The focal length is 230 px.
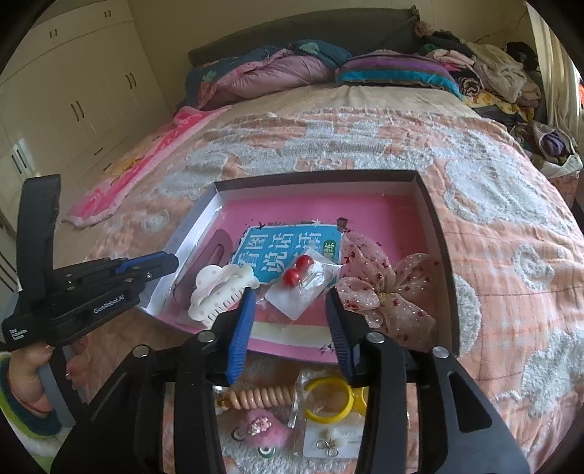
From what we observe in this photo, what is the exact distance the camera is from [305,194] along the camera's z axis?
0.30 metres

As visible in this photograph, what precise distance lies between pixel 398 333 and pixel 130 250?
423mm

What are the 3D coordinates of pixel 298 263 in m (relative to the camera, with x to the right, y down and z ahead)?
(0.008, 0.022, 0.207)

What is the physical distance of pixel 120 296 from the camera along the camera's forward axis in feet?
0.38

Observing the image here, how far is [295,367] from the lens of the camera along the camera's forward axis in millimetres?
164

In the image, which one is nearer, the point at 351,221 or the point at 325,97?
the point at 351,221

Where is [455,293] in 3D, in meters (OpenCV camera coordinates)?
(0.123, 0.041, 0.131)

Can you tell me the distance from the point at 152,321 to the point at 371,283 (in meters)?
0.24

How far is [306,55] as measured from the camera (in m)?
0.90

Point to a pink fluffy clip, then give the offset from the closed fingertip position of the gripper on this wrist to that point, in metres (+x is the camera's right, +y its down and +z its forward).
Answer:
(261, 428), offset (-0.021, 0.098, -0.014)

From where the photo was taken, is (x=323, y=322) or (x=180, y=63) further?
(x=180, y=63)

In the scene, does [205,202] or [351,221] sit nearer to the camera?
[351,221]

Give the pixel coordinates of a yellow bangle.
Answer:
(329,399)

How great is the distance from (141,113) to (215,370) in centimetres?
290.9

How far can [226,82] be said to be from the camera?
3.214 feet

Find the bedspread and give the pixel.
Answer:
[511,255]

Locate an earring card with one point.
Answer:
(330,441)

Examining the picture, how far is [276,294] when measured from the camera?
0.663ft

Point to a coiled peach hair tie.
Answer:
(265, 396)

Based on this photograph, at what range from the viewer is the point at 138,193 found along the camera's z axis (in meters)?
0.51

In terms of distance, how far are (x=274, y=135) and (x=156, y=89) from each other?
8.924 ft

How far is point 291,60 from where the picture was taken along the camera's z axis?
0.94 m
